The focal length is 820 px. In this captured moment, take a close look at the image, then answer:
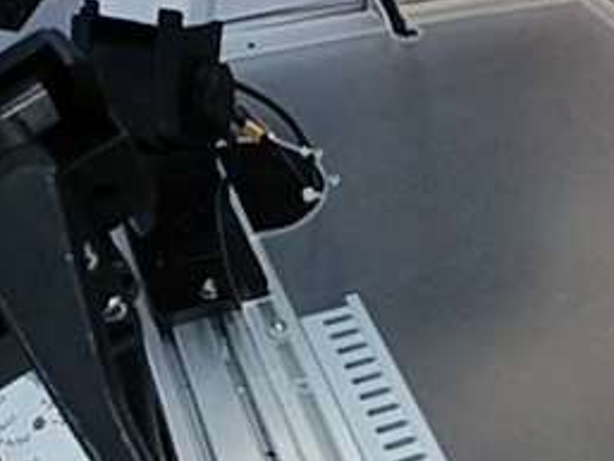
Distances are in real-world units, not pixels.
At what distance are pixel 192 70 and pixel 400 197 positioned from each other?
0.19m

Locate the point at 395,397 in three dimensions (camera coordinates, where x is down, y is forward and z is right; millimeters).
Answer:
(89, 432, 49)

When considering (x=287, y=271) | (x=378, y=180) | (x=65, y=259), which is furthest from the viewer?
(x=378, y=180)

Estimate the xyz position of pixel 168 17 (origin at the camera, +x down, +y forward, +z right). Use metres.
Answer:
(-0.110, 0.405, -0.070)

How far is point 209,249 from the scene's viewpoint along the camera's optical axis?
486 mm

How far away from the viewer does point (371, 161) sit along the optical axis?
1.882ft

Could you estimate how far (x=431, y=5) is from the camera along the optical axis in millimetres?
737

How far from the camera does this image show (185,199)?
0.48m

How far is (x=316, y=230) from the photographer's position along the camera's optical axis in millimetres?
523

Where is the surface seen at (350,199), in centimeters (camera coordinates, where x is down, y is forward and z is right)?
(-2.1, 54.5, 2.9)

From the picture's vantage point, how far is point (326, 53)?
2.213ft

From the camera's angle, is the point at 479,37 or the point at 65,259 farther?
the point at 479,37

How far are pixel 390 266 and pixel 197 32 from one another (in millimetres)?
187

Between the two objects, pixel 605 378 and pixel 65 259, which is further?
pixel 605 378

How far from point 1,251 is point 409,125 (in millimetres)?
502

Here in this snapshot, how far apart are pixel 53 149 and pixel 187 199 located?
0.32m

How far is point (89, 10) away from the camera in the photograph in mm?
410

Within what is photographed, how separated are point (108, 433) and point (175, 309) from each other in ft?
1.12

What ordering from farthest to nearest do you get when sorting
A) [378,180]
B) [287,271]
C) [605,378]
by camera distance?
1. [378,180]
2. [287,271]
3. [605,378]

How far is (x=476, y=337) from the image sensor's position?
18.24 inches

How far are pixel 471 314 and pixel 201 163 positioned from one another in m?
0.18

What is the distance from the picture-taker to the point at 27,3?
0.768ft
